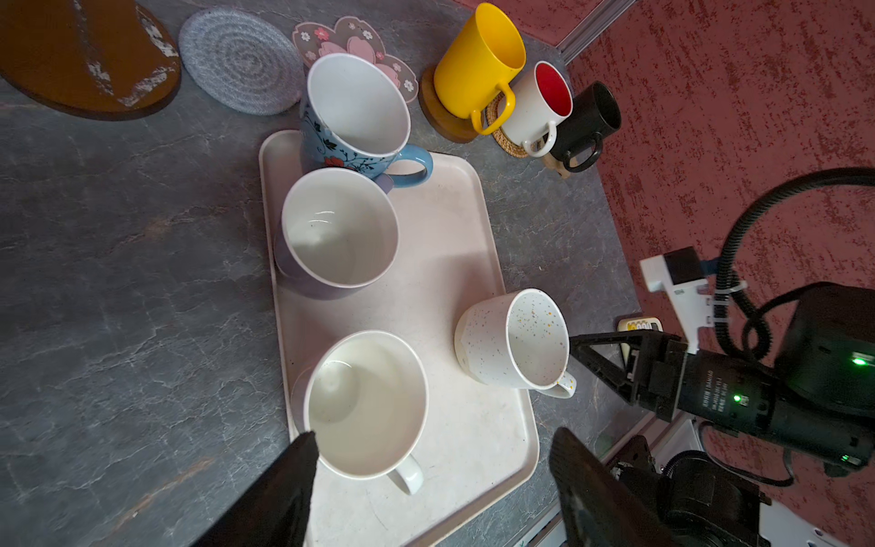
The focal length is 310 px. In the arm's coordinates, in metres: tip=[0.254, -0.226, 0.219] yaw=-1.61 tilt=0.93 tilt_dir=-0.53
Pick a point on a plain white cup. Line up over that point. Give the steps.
Plain white cup: at (360, 397)
Going straight down, the gripper lands at: (304, 404)
Gap right in the picture ≈ 0.046 m
Gap up in the picture ≈ 0.004 m
Picture right, in the arm's axes = (cos(yaw), sin(yaw)) = (cos(-1.61), sin(-1.61)) = (-0.039, -0.999)
Picture up, in the arm's axes = (-sin(yaw), cos(yaw)) = (0.999, -0.039)
Move = gap right · picture right + gap up · picture up = 0.046 · (-0.039, -0.999) + 0.004 · (0.999, -0.039) = (0.002, -0.046) m
Target = tip + move = (0.254, -0.226) + (0.002, -0.046) = (0.256, -0.272) m
Distance to move = √(0.002² + (-0.046)²) = 0.046 m
Lined up before moving (within 0.02 m)? 0.046 ≥ 0.02, so no
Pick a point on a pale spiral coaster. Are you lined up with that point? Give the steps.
Pale spiral coaster: at (241, 61)
Going straight down, the gripper lands at: (304, 404)
Gap right in the picture ≈ -0.095 m
Gap up in the picture ≈ 0.291 m
Picture right, in the arm's axes = (cos(yaw), sin(yaw)) = (cos(-1.61), sin(-1.61)) = (-0.039, -0.999)
Picture up, in the arm's axes = (-sin(yaw), cos(yaw)) = (0.999, -0.039)
Move = gap right · picture right + gap up · picture up = -0.095 · (-0.039, -0.999) + 0.291 · (0.999, -0.039) = (0.294, 0.084) m
Target = tip + move = (0.254, -0.226) + (0.294, 0.084) = (0.548, -0.142) m
Distance to move = √(0.294² + 0.084²) = 0.306 m
Lined up (within 0.02 m)? 0.306 ≥ 0.02, so no
